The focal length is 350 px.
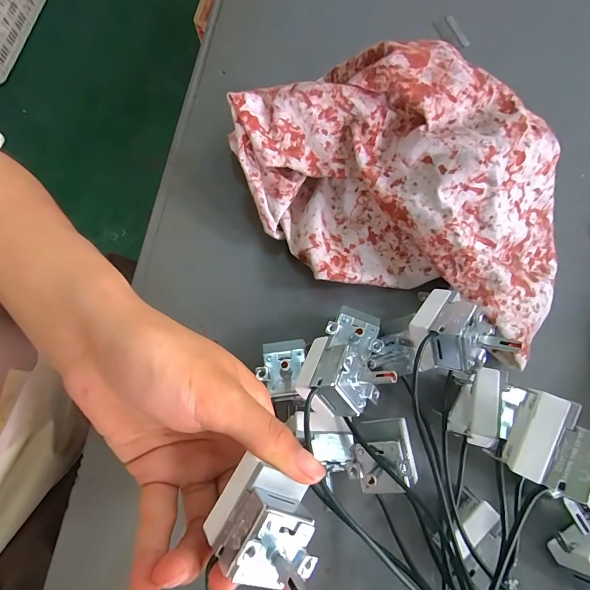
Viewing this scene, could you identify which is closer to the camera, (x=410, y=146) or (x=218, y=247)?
(x=410, y=146)

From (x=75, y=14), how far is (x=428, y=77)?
75.65 inches

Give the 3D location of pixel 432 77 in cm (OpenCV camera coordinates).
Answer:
(8.1, -12.9, 20.9)

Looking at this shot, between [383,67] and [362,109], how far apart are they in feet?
0.08

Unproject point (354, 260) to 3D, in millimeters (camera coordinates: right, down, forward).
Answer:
(43, -25, 254)

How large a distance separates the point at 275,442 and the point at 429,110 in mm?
202

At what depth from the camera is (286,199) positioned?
0.26 metres

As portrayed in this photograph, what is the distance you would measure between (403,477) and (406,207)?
15.8 centimetres

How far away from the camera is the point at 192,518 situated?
0.16 metres

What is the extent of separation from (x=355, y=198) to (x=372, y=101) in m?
0.07

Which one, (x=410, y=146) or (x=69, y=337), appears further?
(x=410, y=146)

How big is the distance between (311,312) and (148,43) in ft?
5.98

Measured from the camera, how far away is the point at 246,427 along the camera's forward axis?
14.3 centimetres

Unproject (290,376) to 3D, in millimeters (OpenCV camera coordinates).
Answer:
(-3, 48, 208)

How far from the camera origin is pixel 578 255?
10.72 inches

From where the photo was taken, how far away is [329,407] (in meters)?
0.18

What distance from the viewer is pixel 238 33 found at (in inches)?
24.82

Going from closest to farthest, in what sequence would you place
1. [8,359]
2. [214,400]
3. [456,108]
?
[214,400] < [456,108] < [8,359]

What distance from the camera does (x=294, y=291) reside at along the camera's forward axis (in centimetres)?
26.5

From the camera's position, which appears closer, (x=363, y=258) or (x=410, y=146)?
(x=410, y=146)

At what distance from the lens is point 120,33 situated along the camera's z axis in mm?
1523

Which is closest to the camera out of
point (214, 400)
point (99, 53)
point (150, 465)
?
point (214, 400)

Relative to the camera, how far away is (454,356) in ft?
0.60
